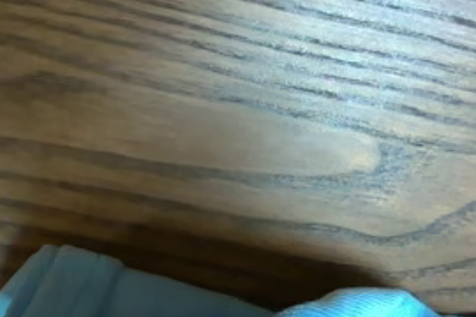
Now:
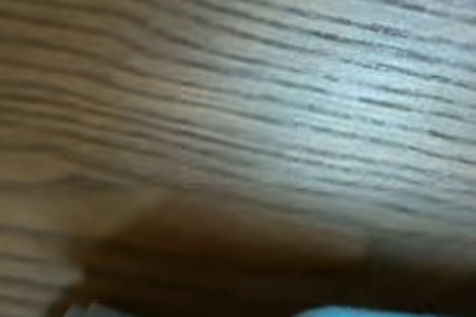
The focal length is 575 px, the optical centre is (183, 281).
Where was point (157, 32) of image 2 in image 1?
out of view
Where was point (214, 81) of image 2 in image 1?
out of view
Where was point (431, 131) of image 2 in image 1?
[454, 16]
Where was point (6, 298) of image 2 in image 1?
out of view
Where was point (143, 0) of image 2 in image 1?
out of view
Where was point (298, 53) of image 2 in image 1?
out of view
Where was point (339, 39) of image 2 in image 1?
out of view
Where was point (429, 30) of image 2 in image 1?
out of view
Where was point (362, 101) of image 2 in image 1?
out of view
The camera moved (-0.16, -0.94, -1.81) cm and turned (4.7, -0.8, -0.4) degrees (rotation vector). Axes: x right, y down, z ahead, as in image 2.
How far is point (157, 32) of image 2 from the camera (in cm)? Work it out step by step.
Same point in image 1: out of view, so can't triangulate
Estimated depth ≈ 14.5 cm
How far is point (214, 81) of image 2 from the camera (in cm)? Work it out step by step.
Same point in image 1: out of view, so can't triangulate
Estimated depth ≈ 14.9 cm
